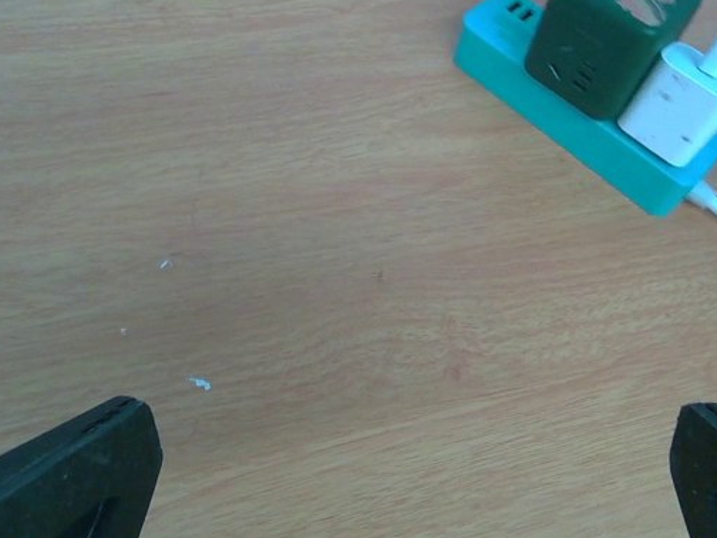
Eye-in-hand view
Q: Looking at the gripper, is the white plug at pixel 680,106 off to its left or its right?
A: right
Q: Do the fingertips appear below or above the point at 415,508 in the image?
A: above
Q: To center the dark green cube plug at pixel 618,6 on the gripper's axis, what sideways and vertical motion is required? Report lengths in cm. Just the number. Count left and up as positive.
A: (-9.1, 5.5)
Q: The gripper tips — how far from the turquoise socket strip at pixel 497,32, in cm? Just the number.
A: 27.3
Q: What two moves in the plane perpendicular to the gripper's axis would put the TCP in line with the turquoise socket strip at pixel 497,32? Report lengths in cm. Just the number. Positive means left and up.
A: (-4.4, 3.7)
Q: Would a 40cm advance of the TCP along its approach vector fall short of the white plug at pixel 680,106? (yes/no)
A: no
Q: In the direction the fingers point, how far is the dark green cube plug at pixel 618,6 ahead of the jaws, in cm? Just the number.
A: 20.5
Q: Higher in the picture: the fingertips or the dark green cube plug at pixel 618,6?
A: the dark green cube plug at pixel 618,6
